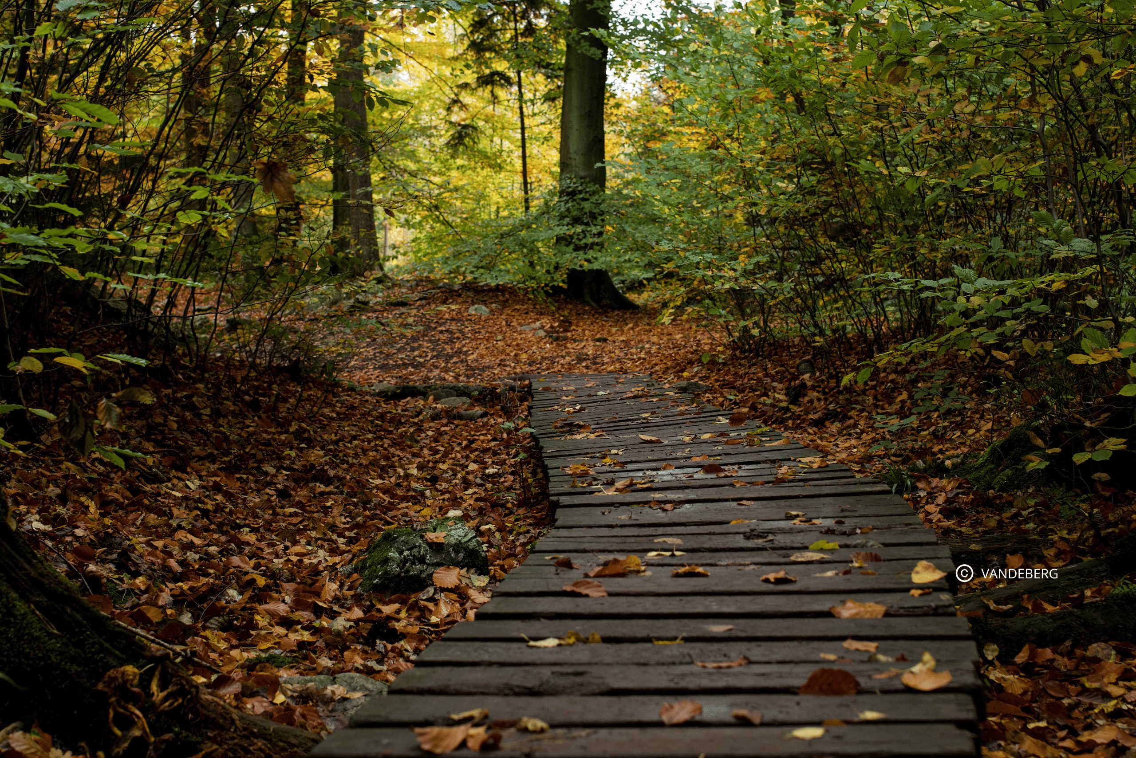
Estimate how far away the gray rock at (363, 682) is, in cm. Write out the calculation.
Endpoints: (333, 679), (387, 688)
True span ≈ 23.4 cm
Span in the image = √((387 - 333)² + (688 - 679)²) = 55 px
Focal length ≈ 700 px
Depth = focal length × true span / span in the image = 700 × 23.4 / 55 = 297.8 cm
